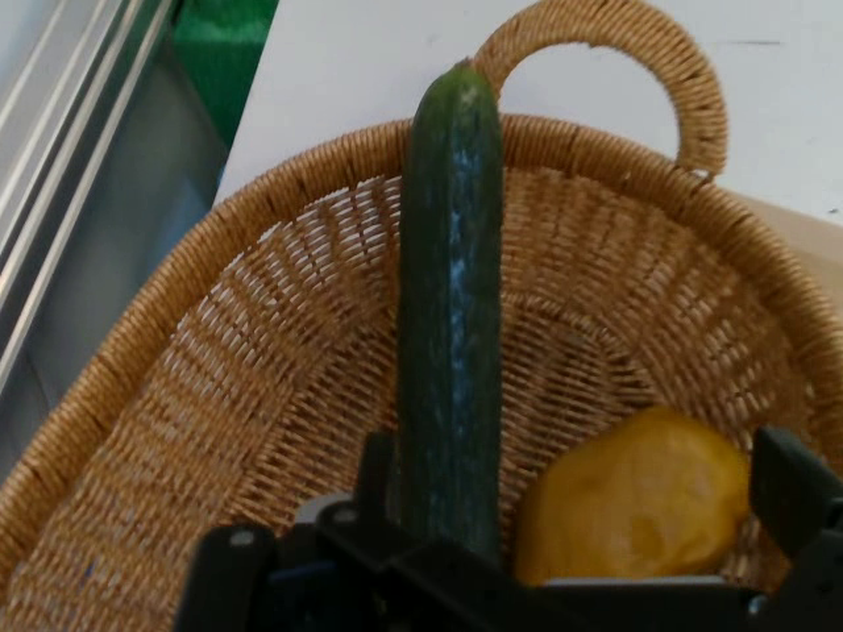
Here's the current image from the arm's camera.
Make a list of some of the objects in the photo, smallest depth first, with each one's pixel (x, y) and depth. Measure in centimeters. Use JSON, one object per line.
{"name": "yellow mango", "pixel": [661, 493], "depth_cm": 26.2}
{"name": "green cucumber", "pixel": [449, 398], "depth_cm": 27.5}
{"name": "brown wicker basket", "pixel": [248, 377], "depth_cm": 34.6}

